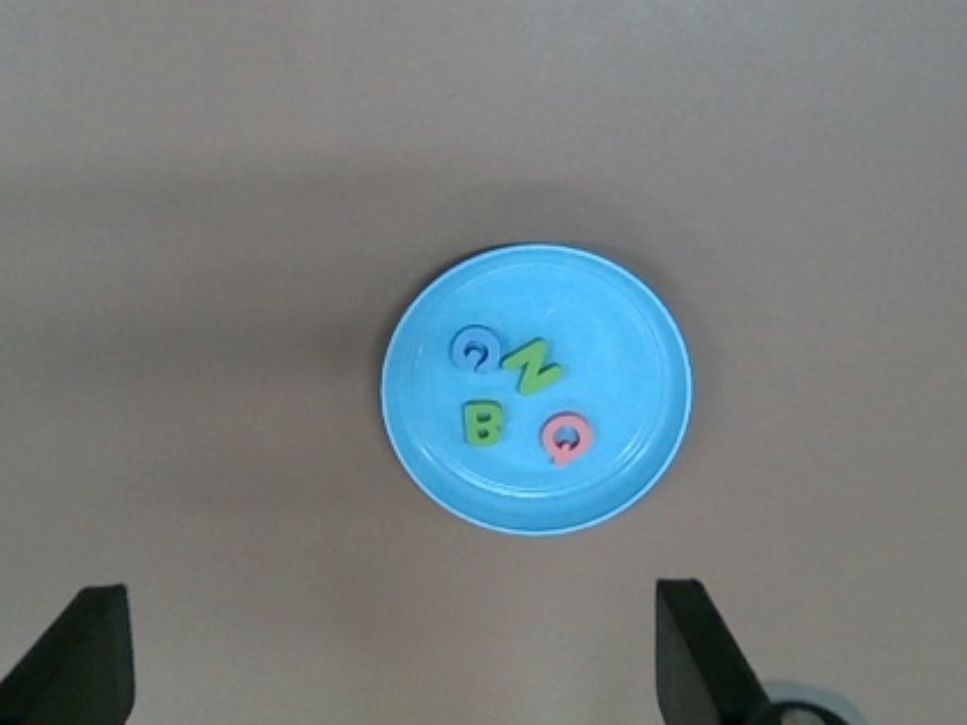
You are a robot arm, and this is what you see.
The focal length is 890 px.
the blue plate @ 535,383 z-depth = 582 mm
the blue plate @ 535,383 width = 196 mm
